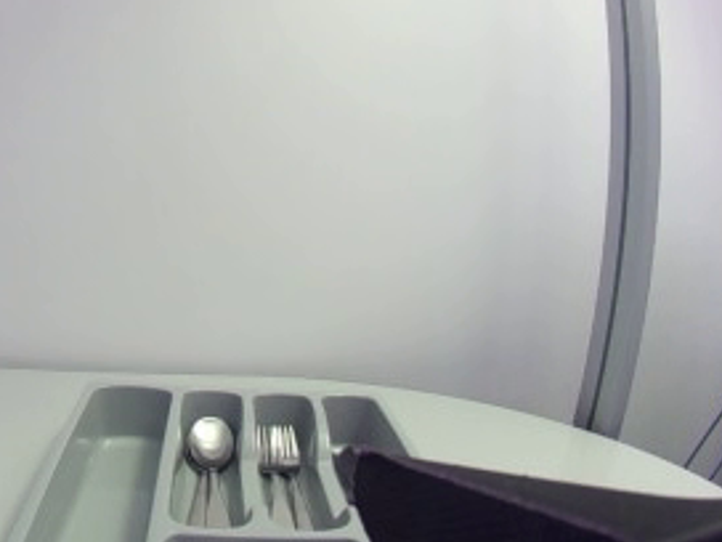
Q1. Of the point at <187, 479> and the point at <553, 14>, which one is farther from the camera? Answer in a sentence.
A1. The point at <553, 14> is the more distant one.

Q2. Next: the point at <142, 112> or the point at <428, 49>, which is closer to the camera? Tell me briefly.
A2. The point at <142, 112>, I think.

Q3. So is the point at <439, 110> further from the camera than 10 in, would you say?
A3. Yep

